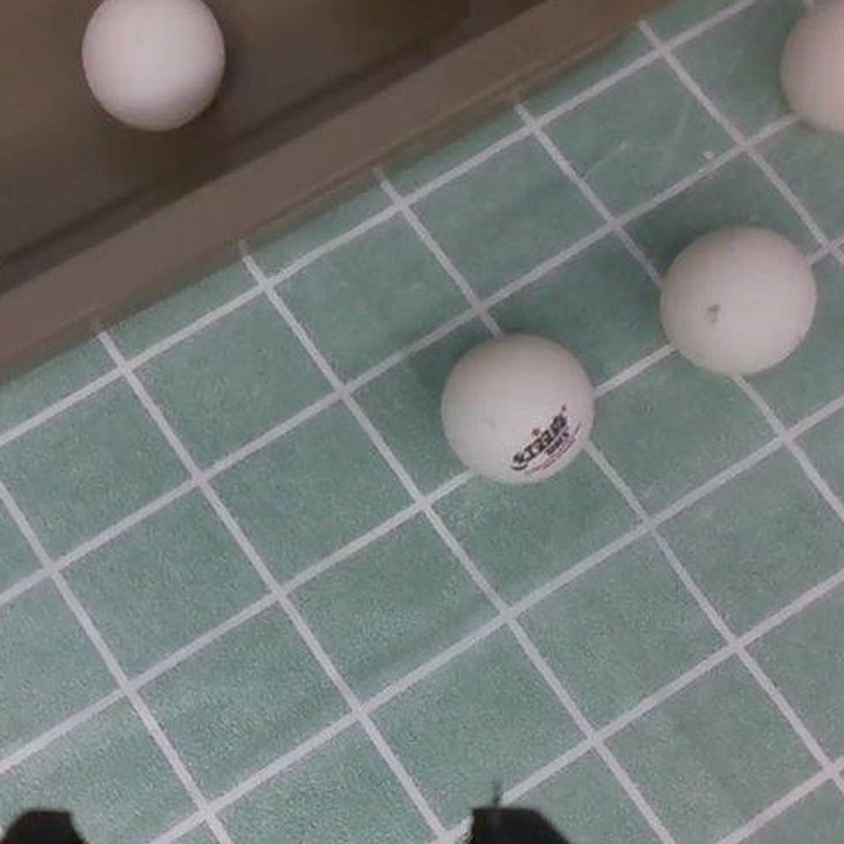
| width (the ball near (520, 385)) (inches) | 1.5 |
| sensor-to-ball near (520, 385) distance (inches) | 15.8 |
